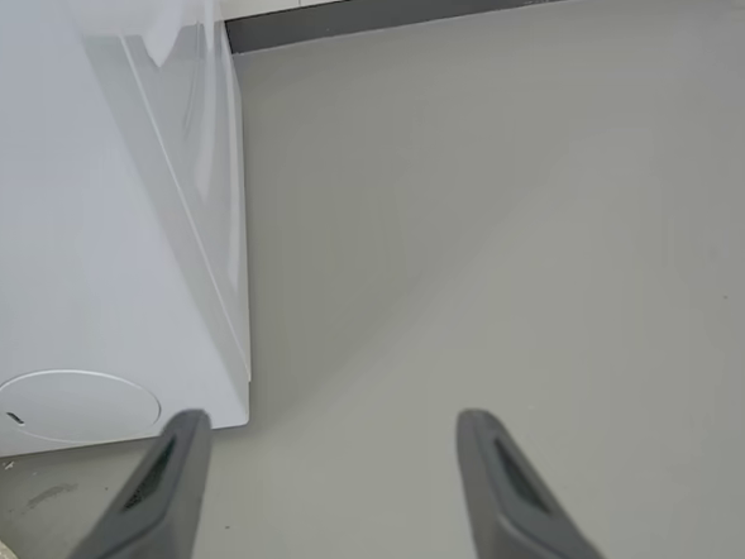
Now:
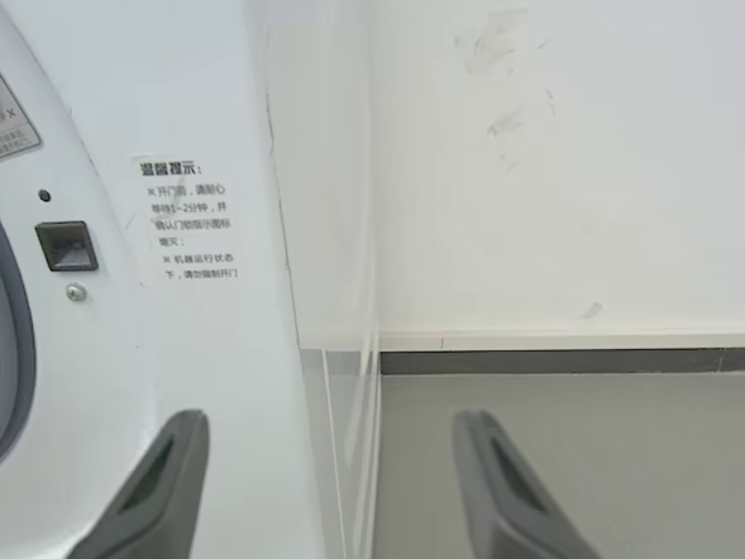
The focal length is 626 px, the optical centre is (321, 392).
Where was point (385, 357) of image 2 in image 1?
[231, 27]
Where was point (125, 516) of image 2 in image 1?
on the gripper
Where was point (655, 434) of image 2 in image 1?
[542, 69]
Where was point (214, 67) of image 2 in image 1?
out of view
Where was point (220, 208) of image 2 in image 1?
out of view
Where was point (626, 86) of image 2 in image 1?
out of view
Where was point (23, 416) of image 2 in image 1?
out of view
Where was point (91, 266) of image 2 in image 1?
out of view
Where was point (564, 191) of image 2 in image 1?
out of view
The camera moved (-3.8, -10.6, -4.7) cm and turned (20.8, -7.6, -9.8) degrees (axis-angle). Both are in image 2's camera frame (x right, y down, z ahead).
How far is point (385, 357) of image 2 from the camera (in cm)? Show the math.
In image 1: (231, 27)
Lens distortion: small
Without the rotation = (231, 27) rotated by (-20.8, 7.6, 9.8) degrees = (358, 286)
Disparity in y = 286 - 357 = -71 px
Pixels from centre = 286 - 392 = -106 px
Depth = (focal length * move down - pixels from centre * move ahead) / disparity = (626 * (-10.6) - (-106) * (-4.7)) / (-71) = (-6635.6 - 498.2) / (-71) = -7133.8 / (-71) = 100.5 cm
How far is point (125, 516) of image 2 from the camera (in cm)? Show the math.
In image 1: it moves with the camera, so can't triangulate
Estimated depth ~ 8.7 cm
